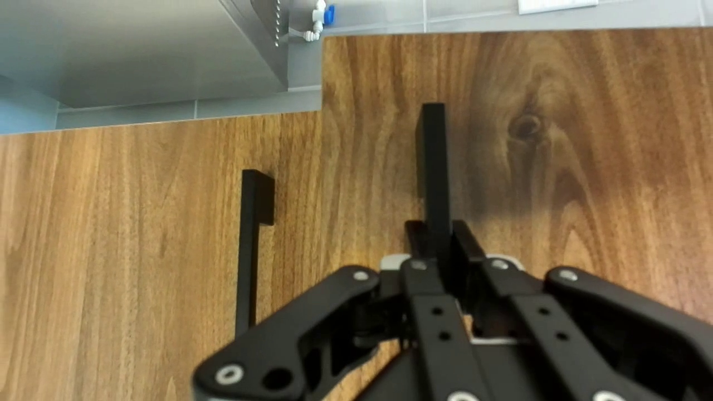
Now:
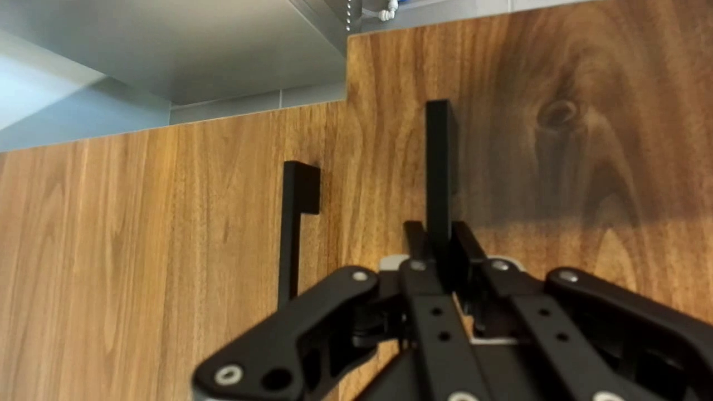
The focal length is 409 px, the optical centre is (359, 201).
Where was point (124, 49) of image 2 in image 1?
[10, 38]
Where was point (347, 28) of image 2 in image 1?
[276, 44]
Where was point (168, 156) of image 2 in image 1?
[88, 161]
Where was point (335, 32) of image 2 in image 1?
[265, 46]
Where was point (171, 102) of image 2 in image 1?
[61, 105]
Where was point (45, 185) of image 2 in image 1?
out of view
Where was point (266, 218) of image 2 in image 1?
[212, 230]
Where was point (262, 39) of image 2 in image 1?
[185, 45]
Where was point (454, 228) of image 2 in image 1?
on the gripper
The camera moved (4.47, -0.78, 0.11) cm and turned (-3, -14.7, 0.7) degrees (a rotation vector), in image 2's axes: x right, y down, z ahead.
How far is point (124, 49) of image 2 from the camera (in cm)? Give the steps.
In image 1: (10, 38)
Lens distortion: small
Corrected for the turn = (10, 38) rotated by (3, 14.7, -0.7) degrees = (155, 44)
Shift in x = 155 − 124 = 31 px
Pixels from centre = 155 − 359 = -204 px
Depth = (focal length × move right − pixels from centre × move ahead) / shift = (409 × 4.47 − (-204) × 0.11) / 31 = (1828.23 − (-22.44)) / 31 = 1850.67 / 31 = 59.7 cm
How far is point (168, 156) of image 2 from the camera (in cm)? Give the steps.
In image 1: (88, 161)
Lens distortion: small
Corrected for the turn = (88, 161) rotated by (3, 14.7, -0.7) degrees = (218, 148)
Shift in x = 218 − 168 = 50 px
Pixels from centre = 218 − 359 = -141 px
Depth = (focal length × move right − pixels from centre × move ahead) / shift = (409 × 4.47 − (-141) × 0.11) / 50 = (1828.23 − (-15.51)) / 50 = 1843.74 / 50 = 36.9 cm
